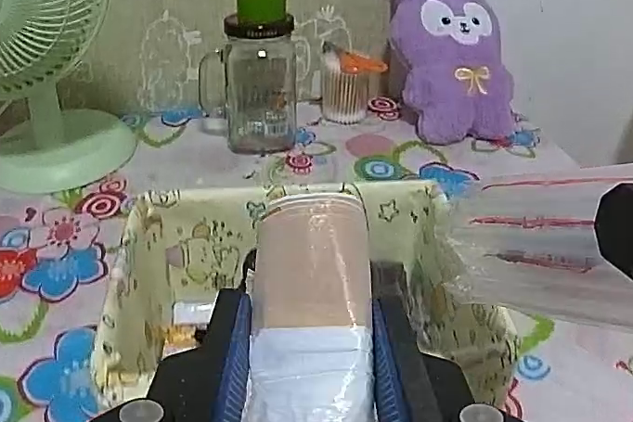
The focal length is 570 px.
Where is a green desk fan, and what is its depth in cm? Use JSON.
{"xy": [1, 12], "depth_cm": 40.7}
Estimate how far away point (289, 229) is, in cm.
13.2
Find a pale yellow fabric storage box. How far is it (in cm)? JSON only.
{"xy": [187, 253], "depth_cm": 36.6}
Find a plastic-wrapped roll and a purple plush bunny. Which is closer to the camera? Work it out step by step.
Plastic-wrapped roll: at (305, 391), depth ≈ 10.4 cm
Purple plush bunny: at (453, 59), depth ≈ 61.8 cm
Depths: 10.4 < 61.8
Answer: plastic-wrapped roll
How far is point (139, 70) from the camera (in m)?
0.689
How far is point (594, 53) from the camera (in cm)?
79.1
